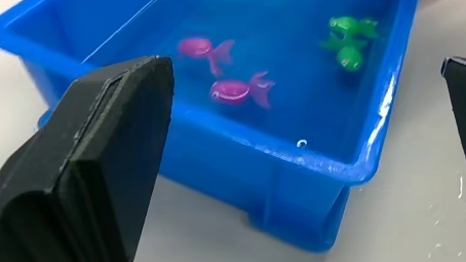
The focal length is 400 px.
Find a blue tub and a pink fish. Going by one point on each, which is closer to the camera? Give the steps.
Blue tub: pixel (286, 162), depth: about 15.5 cm
Pink fish: pixel (232, 92), depth: about 24.2 cm
Depths: 15.5 < 24.2
Answer: blue tub
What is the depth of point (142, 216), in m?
0.074
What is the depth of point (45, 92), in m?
0.207
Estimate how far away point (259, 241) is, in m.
0.205
